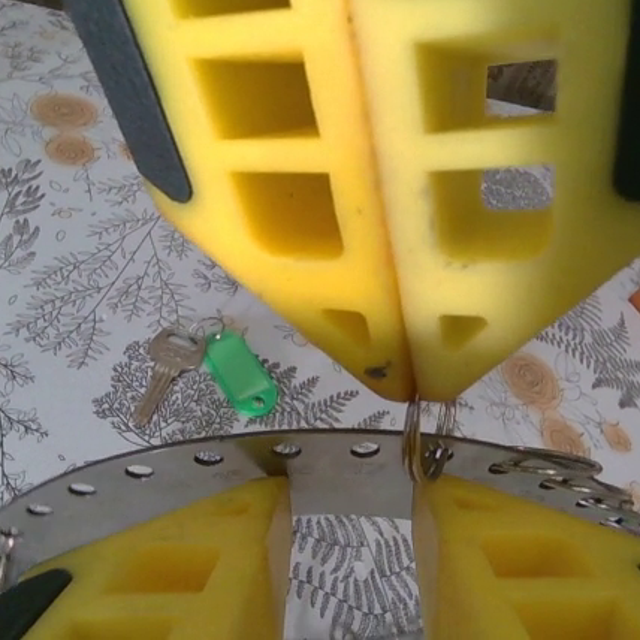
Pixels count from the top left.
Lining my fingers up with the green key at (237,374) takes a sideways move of 5.0 cm to the left.
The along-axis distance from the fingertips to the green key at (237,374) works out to 15.6 cm.
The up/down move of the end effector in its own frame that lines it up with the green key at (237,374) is 8.1 cm down.
